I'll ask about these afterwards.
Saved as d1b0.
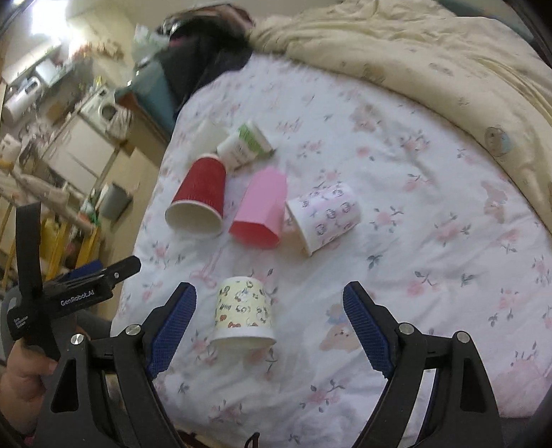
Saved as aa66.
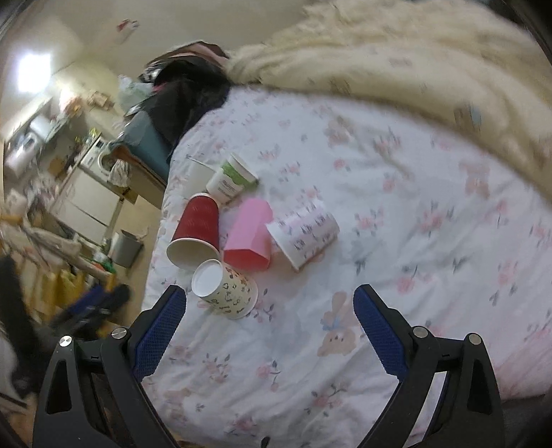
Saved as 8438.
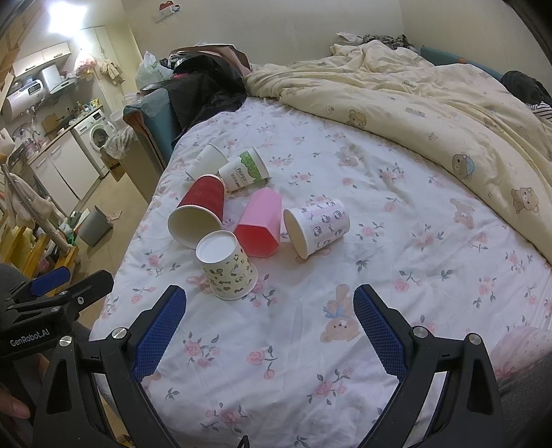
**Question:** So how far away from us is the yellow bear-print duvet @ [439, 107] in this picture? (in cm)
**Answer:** 42

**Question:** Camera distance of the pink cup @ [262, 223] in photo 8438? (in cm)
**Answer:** 28

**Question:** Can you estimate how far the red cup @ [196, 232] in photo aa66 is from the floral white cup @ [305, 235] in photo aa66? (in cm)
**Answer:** 17

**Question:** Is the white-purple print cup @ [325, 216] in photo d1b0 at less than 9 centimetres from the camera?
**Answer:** no

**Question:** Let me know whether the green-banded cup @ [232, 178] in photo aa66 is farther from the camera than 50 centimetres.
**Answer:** no

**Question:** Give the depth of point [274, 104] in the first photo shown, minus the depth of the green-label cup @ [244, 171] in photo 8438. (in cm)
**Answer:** 6

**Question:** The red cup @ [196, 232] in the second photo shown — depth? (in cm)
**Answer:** 32

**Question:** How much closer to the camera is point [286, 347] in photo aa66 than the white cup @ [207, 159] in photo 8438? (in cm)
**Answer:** 20

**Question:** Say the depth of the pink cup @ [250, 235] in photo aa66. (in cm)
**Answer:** 29

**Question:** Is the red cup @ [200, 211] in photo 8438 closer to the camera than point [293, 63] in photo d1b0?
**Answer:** yes

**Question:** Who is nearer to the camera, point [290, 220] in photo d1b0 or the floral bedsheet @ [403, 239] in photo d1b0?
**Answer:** floral bedsheet @ [403, 239] in photo d1b0

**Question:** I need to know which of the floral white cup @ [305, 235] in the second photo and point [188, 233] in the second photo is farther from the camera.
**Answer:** point [188, 233] in the second photo

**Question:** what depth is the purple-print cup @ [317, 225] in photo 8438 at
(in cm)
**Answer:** 26

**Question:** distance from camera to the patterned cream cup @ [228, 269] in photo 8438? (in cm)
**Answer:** 25

